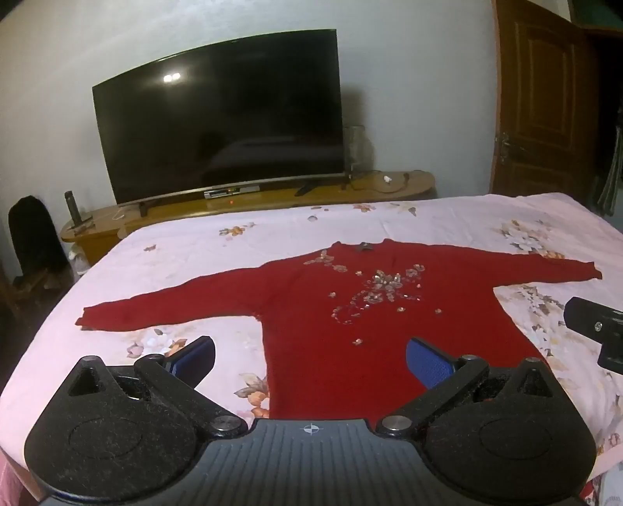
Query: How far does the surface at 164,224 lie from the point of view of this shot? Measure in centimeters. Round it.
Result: The depth is 89 centimeters.
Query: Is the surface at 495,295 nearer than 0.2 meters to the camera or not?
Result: no
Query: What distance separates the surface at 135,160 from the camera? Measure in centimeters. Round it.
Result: Estimated at 119 centimeters.
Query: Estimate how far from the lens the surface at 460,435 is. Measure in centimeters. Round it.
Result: About 5 centimeters.
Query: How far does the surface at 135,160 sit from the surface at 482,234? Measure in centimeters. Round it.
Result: Best guess: 151 centimeters.
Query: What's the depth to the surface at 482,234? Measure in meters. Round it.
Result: 0.72 meters or so.
